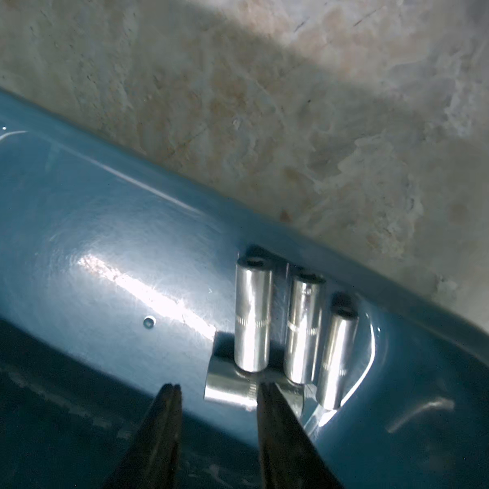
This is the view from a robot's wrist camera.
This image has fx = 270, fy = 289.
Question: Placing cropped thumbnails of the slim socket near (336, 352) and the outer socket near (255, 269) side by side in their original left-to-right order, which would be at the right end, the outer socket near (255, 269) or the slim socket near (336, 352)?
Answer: the slim socket

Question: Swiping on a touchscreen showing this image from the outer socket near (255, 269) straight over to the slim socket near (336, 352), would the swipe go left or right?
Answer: right

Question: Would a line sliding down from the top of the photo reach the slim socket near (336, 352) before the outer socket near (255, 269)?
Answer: no

